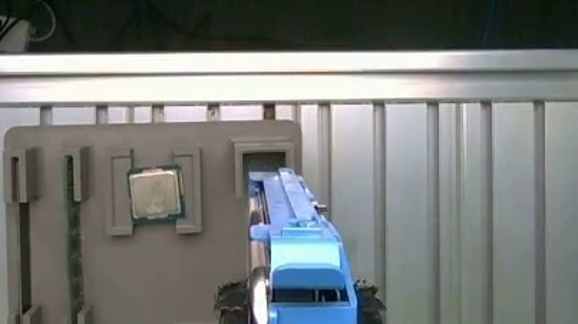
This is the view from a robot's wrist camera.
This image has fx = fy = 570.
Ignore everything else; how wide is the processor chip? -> Approximately 3.5 centimeters
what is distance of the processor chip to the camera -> Approximately 38.4 centimeters
